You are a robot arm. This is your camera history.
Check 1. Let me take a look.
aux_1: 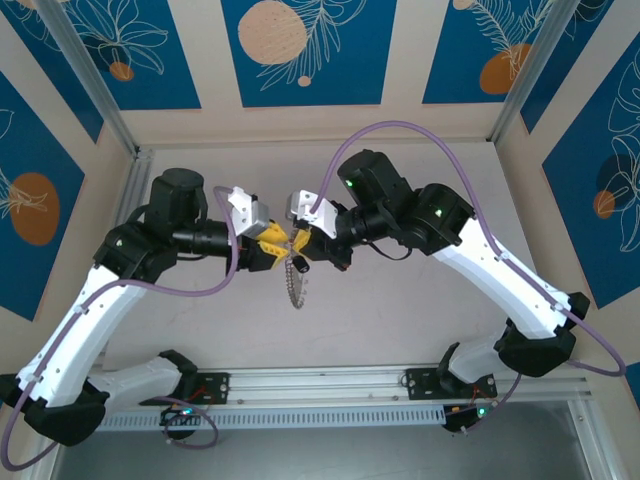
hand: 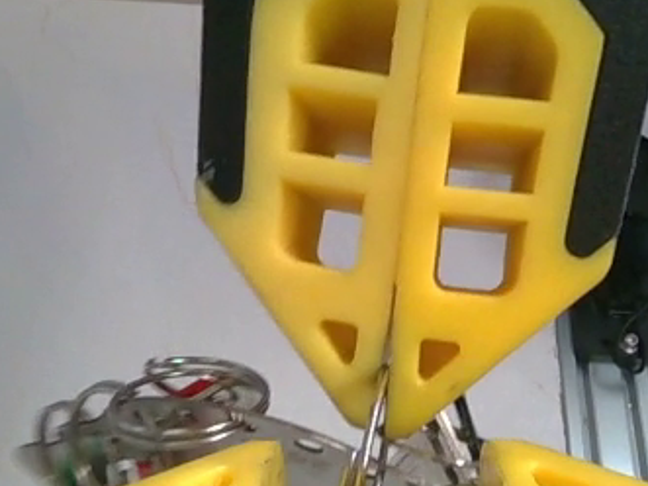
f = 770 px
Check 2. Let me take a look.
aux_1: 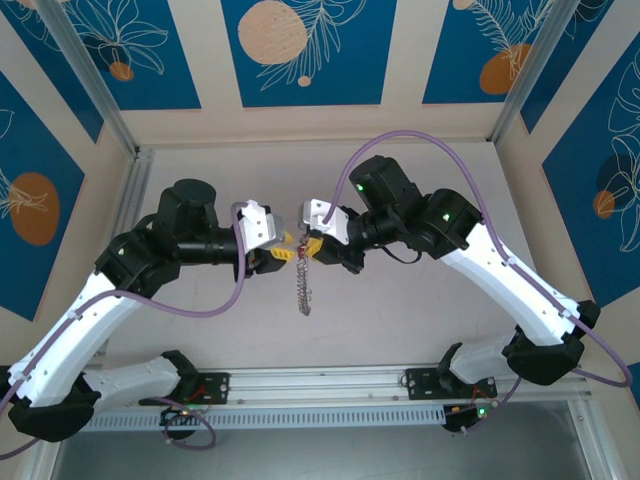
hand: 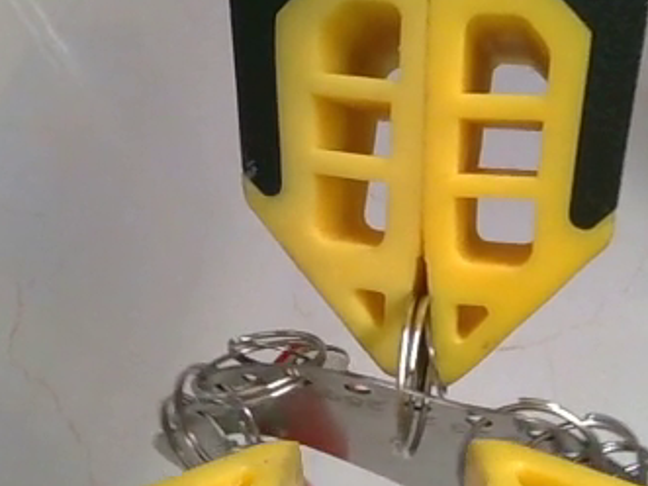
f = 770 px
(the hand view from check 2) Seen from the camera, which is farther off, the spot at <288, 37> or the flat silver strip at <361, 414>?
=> flat silver strip at <361, 414>
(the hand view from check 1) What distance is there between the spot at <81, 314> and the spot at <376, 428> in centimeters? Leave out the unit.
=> 49.4
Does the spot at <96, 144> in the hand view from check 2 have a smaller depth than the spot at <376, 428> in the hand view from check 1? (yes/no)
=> No
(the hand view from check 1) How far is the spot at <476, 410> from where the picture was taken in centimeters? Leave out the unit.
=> 49.9
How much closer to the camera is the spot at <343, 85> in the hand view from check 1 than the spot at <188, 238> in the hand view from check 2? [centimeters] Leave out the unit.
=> 50.8
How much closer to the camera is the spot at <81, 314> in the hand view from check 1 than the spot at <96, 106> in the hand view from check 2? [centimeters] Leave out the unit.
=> 14.4
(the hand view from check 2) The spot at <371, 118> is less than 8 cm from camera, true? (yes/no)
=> No
